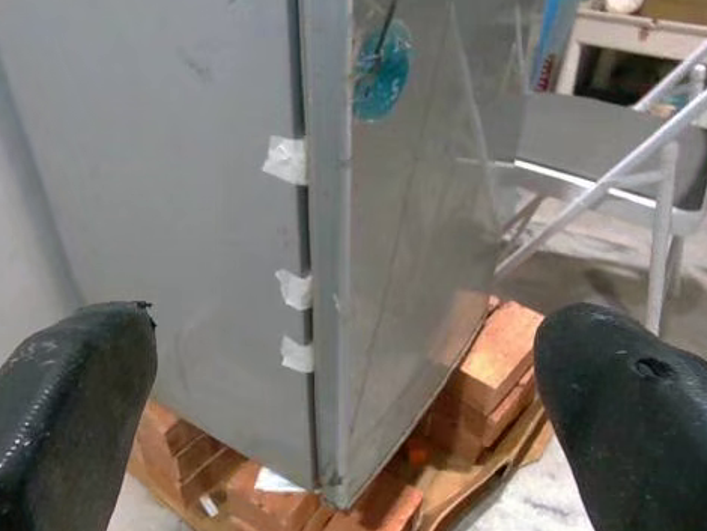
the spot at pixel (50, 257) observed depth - 30.6 inches
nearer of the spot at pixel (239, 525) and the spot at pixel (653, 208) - the spot at pixel (239, 525)
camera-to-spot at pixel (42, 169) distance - 26.3 inches
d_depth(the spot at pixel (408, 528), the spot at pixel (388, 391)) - 6.8 inches
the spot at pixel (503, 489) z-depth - 37.4 inches
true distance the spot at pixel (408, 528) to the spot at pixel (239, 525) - 9.2 inches
